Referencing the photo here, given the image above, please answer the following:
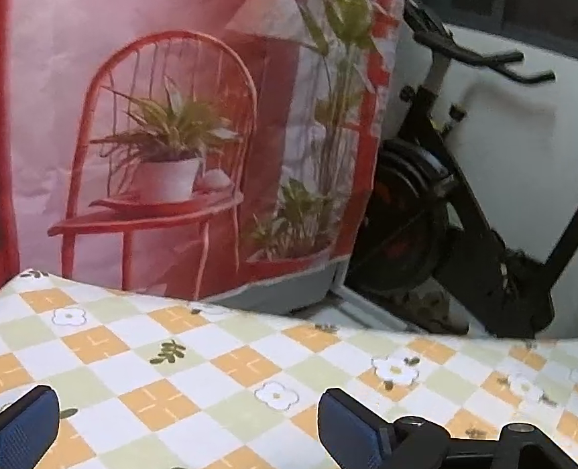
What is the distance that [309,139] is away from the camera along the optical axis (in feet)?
4.053

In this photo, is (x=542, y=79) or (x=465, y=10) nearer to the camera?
(x=542, y=79)

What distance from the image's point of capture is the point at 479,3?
63.56 inches

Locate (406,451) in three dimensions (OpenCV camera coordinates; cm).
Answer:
(2.4, 4.1, 9.0)

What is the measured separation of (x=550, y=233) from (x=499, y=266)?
396mm

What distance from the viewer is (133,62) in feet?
2.669

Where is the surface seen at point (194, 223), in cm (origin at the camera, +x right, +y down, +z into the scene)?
(-20.2, -2.4, 106.1)

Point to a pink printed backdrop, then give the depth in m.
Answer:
[143,45], 0.814 m

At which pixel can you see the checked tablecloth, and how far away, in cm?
(197, 360), 51.5 cm

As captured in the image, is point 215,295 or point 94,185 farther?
point 215,295

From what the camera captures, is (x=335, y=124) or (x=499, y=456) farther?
(x=335, y=124)

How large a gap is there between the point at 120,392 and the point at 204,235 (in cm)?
67.3

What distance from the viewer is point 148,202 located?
0.955 metres

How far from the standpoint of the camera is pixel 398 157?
1500 mm

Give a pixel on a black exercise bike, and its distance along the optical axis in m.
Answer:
(481, 271), 1.395 m

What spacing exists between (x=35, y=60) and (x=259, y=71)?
0.485 metres

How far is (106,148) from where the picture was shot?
0.841 meters

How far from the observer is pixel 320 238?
4.659 feet

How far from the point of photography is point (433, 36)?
1193 mm

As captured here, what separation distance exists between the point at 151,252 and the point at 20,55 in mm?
490
